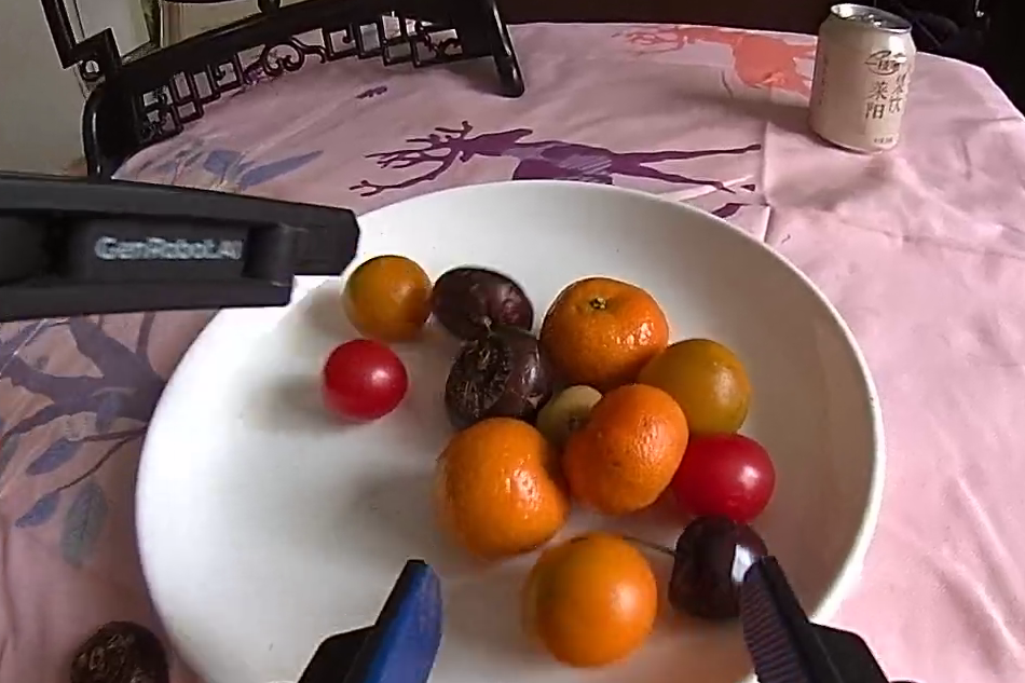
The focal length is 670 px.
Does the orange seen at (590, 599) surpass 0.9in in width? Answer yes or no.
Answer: Yes.
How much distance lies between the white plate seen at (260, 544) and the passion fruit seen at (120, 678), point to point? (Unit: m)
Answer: Around 0.071m.
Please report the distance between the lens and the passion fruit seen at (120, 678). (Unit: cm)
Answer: Around 15.7cm.
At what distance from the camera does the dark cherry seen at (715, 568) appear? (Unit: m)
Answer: Around 0.170m.
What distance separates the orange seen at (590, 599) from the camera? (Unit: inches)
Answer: Around 6.3in.
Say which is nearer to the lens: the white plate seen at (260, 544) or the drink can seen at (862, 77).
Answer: The white plate.
